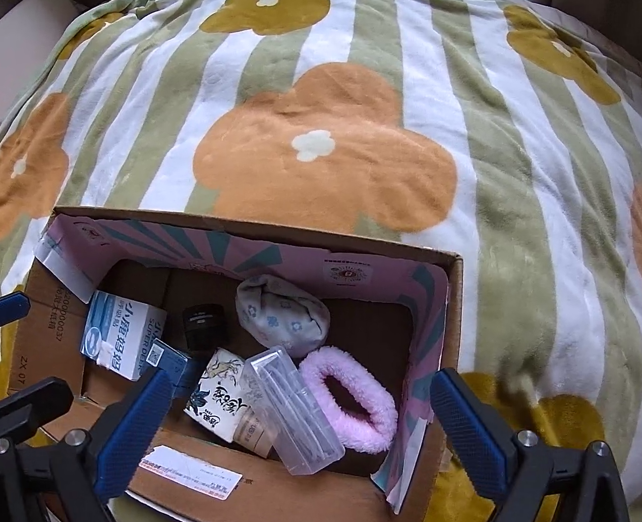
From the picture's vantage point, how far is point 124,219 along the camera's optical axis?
18.7 cm

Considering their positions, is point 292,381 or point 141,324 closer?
point 292,381

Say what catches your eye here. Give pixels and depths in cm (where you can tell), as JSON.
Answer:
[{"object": "open cardboard box", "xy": [298, 510], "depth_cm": 13.5}, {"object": "rolled patterned cloth", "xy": [281, 318], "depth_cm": 19.2}, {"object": "small blue box", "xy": [170, 358], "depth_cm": 20.9}, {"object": "brown paper tube", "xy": [255, 436], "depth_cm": 19.0}, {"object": "clear plastic case", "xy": [293, 414]}, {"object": "pink fluffy band", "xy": [349, 401]}]

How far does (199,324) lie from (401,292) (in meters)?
0.155

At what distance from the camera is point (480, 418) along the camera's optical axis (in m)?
0.077

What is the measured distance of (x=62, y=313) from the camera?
21.0 centimetres

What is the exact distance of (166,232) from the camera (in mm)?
195

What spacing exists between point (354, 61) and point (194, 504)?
0.466 meters

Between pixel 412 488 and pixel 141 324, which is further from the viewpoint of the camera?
pixel 141 324

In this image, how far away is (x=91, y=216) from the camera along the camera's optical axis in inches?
7.64

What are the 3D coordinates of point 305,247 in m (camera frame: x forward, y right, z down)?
(0.169, -0.009, -0.008)

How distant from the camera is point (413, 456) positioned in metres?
0.131

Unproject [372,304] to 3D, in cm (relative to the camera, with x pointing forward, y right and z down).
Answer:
(23.8, 4.0, 3.4)

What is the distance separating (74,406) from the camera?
0.607ft

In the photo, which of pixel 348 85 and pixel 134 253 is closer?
pixel 134 253

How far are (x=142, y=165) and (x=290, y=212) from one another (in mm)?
217

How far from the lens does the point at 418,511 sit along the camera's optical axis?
10.7cm

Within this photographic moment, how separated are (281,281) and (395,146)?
18.2cm
